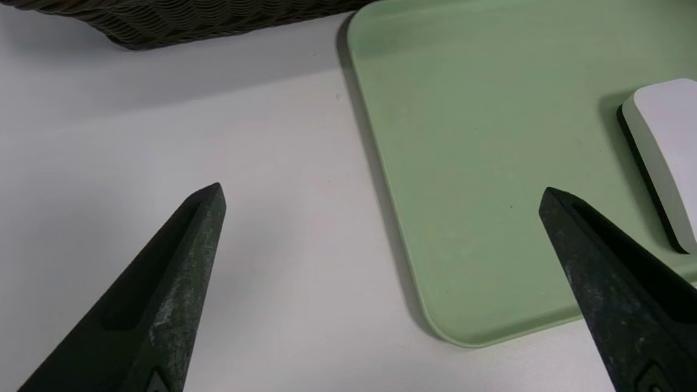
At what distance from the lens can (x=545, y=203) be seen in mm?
121

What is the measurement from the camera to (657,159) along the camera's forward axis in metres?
0.301

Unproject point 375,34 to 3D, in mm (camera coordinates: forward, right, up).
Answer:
(344, 21, 129)

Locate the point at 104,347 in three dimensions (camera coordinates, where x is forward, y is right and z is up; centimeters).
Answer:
(6.9, -4.1, -2.5)

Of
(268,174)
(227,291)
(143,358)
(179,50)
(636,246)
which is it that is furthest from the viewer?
(179,50)

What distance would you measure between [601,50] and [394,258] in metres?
0.250

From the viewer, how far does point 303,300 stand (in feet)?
0.933

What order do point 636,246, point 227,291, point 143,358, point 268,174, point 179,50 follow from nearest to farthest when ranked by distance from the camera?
point 143,358 → point 636,246 → point 227,291 → point 268,174 → point 179,50

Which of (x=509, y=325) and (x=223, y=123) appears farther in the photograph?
(x=223, y=123)

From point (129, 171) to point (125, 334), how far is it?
0.864ft

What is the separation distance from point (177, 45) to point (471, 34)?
234 mm

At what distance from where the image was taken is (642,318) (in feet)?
0.256

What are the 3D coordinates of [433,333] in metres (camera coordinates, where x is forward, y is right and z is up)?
(0.283, 0.058, -0.093)

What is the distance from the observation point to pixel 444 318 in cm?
28.4

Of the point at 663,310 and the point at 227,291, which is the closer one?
the point at 663,310

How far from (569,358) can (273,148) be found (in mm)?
255

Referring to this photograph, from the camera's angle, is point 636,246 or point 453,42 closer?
point 636,246

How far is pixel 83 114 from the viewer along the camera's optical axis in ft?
1.029

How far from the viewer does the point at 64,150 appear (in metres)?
0.305

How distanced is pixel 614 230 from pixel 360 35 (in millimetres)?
284

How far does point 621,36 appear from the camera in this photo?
35.9 centimetres

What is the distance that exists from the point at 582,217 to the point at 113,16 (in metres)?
0.286

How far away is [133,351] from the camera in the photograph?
68 millimetres
